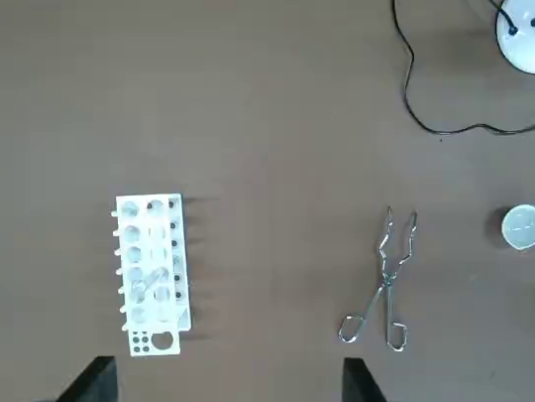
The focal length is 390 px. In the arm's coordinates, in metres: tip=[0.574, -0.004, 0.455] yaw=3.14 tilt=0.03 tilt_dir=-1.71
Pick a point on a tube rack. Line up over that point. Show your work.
Tube rack: pixel (152, 274)
Where the gripper would land: (251, 241)
Gap right in the picture: about -0.133 m
Gap up in the picture: about -0.033 m
Picture right, in the arm's axes = (cos(yaw), sin(yaw)) = (cos(3.14), sin(3.14)) = (-1.000, 0.002)
Picture up, in the arm's axes = (-sin(yaw), cos(yaw)) = (-0.002, -1.000)
Move = gap right * picture right + gap up * picture up = -0.133 * (-1.000, 0.002) + (-0.033) * (-0.002, -1.000) = (0.133, 0.033) m
New position = tip + move = (0.574, -0.004) + (0.133, 0.033) = (0.707, 0.029) m
Distance to move = sqrt(0.133^2 + 0.033^2) = 0.137 m
Already lined up (within 0.02 m)? 0.137 >= 0.02, so no
